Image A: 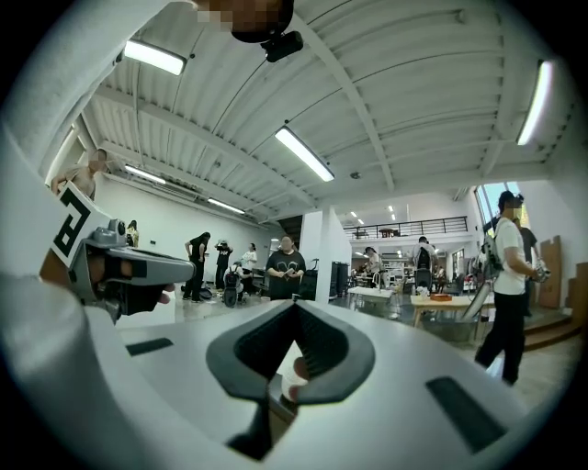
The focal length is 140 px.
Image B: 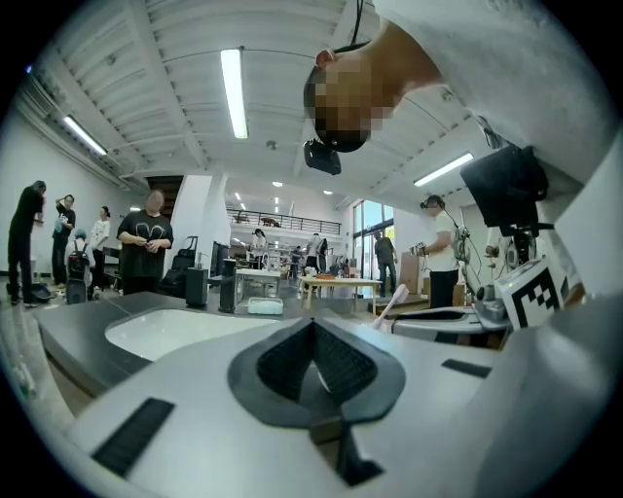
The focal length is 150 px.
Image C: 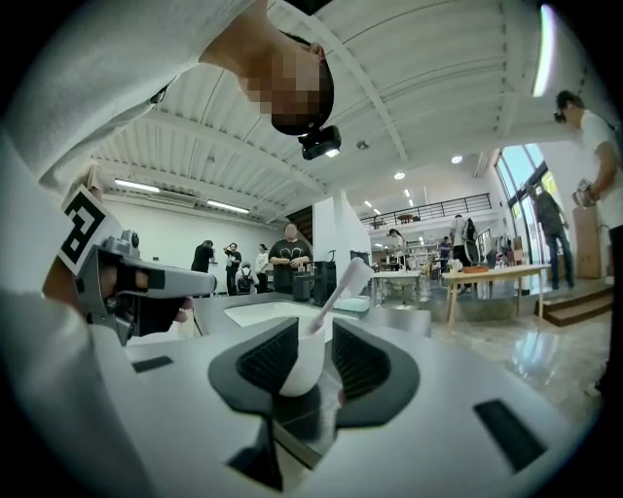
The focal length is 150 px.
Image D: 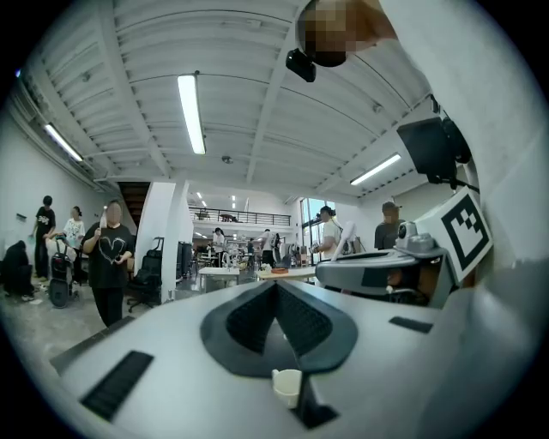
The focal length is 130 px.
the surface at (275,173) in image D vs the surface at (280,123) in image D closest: The surface at (280,123) in image D
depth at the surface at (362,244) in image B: 4.32 m
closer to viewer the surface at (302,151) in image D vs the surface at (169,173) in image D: The surface at (302,151) in image D
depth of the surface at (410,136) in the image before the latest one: 1.72 m
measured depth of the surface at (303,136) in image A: 1.53 m
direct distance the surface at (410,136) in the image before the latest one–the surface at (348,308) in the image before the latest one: 2.72 m
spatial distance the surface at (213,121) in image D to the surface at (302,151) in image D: 1.46 m
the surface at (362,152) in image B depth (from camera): 2.09 m
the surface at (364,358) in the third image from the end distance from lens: 0.06 m
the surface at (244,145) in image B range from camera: 2.04 m
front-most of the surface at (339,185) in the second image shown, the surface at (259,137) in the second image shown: The surface at (259,137) in the second image shown
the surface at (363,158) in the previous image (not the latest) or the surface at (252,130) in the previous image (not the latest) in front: The surface at (252,130) in the previous image (not the latest)
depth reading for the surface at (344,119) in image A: 1.27 m
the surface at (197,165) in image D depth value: 2.46 m
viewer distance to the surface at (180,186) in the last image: 2.44 m
